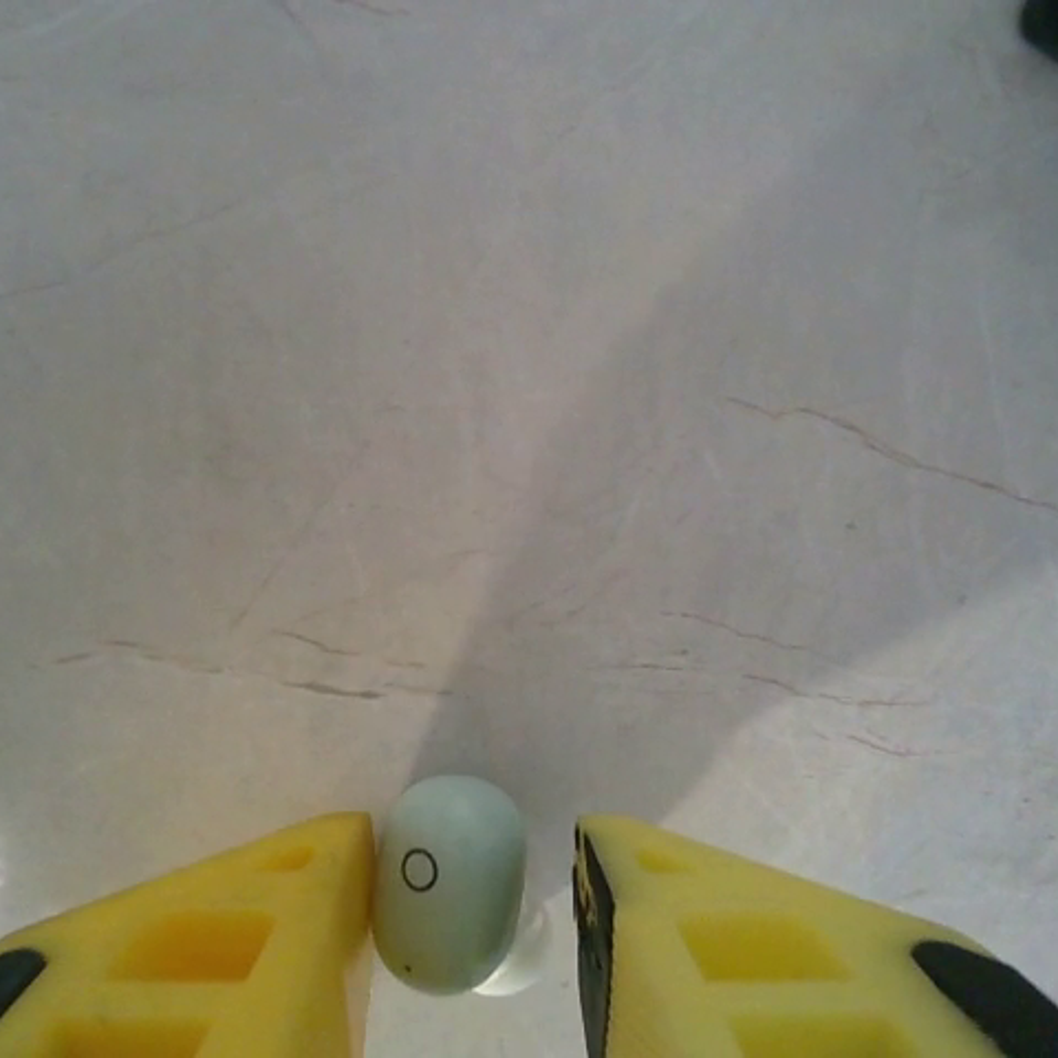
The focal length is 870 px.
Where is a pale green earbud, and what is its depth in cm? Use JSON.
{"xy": [444, 893], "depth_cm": 8.6}
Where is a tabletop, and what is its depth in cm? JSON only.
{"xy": [430, 333], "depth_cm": 8.7}
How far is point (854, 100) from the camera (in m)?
0.10
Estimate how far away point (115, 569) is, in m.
0.08
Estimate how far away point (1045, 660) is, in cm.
11.9
